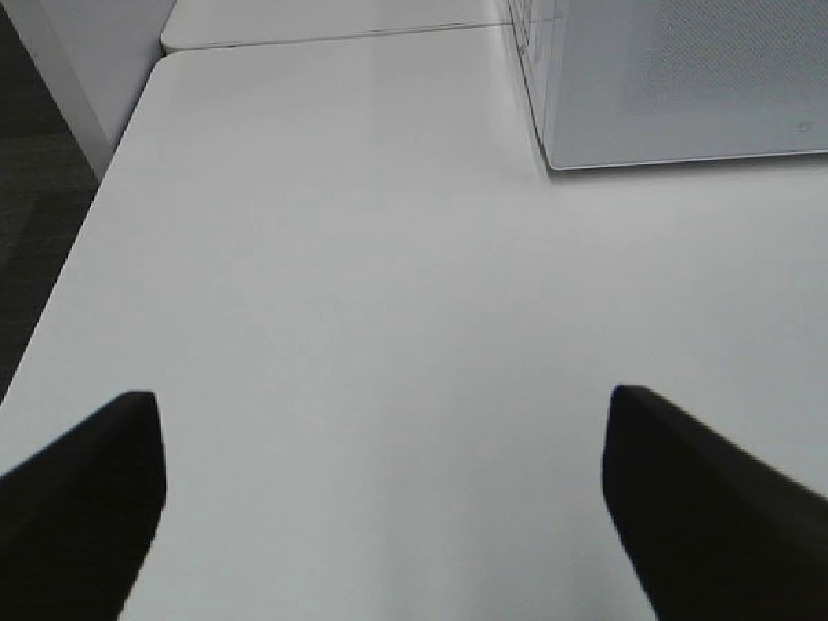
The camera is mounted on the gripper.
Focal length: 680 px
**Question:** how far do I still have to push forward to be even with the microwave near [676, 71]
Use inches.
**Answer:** 13.3 inches from the fingertips.

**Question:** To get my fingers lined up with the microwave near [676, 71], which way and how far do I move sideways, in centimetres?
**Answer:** 18.8 centimetres to the right to line up with the microwave near [676, 71].

